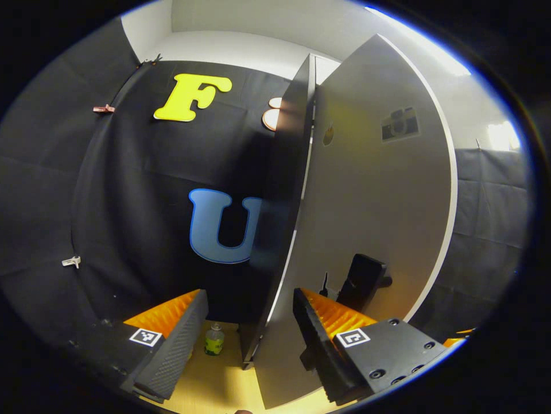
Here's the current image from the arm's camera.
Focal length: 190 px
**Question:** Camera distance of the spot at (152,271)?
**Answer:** about 21.6 inches

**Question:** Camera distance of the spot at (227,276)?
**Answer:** about 25.7 inches

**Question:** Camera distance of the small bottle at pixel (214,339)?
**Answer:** about 15.8 inches

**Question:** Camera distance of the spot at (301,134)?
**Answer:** about 13.6 inches

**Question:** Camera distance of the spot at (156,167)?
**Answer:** about 21.6 inches

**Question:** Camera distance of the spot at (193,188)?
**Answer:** about 23.8 inches

